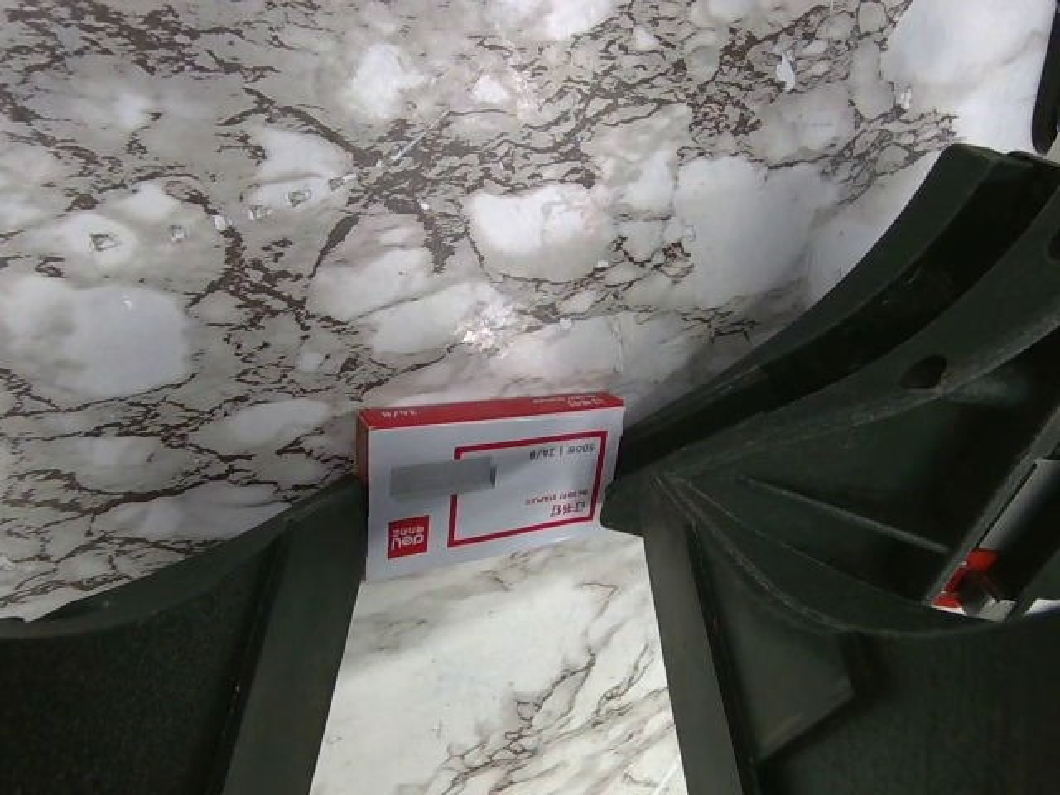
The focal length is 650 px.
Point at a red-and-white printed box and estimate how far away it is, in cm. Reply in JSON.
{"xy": [472, 481], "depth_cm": 15.4}
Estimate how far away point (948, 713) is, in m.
0.047
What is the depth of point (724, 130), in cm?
16.9
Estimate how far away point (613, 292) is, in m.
0.170
